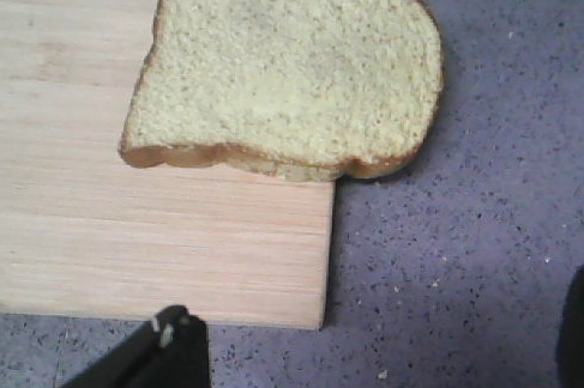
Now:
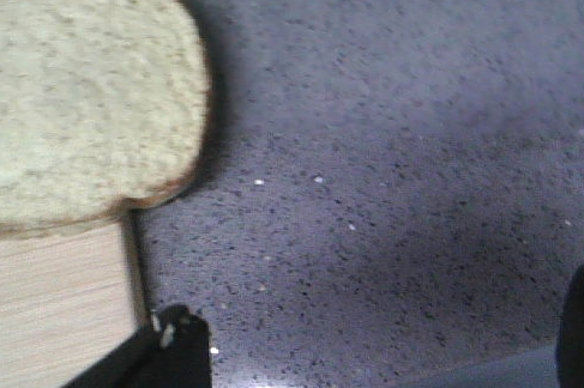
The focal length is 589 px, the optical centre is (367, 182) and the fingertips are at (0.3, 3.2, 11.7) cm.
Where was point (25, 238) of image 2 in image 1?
[255, 171]
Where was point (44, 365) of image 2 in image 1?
[237, 284]
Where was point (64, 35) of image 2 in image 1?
[333, 17]
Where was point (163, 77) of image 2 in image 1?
[406, 72]
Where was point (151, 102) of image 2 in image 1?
[393, 89]
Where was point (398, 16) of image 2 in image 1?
out of view
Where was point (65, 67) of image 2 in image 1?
[329, 42]
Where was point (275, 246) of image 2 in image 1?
[453, 250]
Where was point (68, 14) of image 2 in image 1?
[340, 3]
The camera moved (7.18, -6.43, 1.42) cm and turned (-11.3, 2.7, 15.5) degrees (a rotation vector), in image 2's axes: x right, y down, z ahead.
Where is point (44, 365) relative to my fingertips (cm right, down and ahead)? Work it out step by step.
Same point in image 1: (237, 284)
Lens distortion: small
With the camera's turn undone = (237, 284) rotated by (11.3, -2.7, -15.5) degrees = (227, 203)
Shift in x = 227 - 44 = 183 px
Pixels from centre = 227 - 367 = -140 px
Depth = (focal length · move right - pixels from centre · move ahead) / shift = (589 · 7.18 - (-140) · 1.42) / 183 = (4229.02 - (-198.8)) / 183 = 4427.82 / 183 = 24.2 cm
Right of the camera ≈ -13.1 cm
Down from the camera ≈ 7.5 cm
Offset = (right, down, depth) - fingertips = (-13.1, 7.5, 24.2) - (0.3, 3.2, 11.7) = (-13.4, 4.3, 12.5) cm
Between the fingers? no
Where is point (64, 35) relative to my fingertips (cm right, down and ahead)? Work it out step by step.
Same point in image 1: (333, 17)
Lens distortion: small
With the camera's turn undone = (333, 17) rotated by (11.3, -2.7, -15.5) degrees = (238, -96)
Shift in x = 238 - 64 = 174 px
Pixels from centre = 238 - 367 = -129 px
Depth = (focal length · move right - pixels from centre · move ahead) / shift = (589 · 7.18 - (-129) · 1.42) / 174 = (4229.02 - (-183.18)) / 174 = 4412.2 / 174 = 25.4 cm
Right of the camera = (x - centre x) · depth / focal length = (64 - 367) · 25.4 / 589 = -13.1 cm
Down from the camera = (y - centre y) · depth / focal length = (35 - 182) · 25.4 / 589 = -6.3 cm
Offset = (right, down, depth) - fingertips = (-13.1, -6.3, 25.4) - (0.3, 3.2, 11.7) = (-13.4, -9.5, 13.7) cm
Between the fingers? no
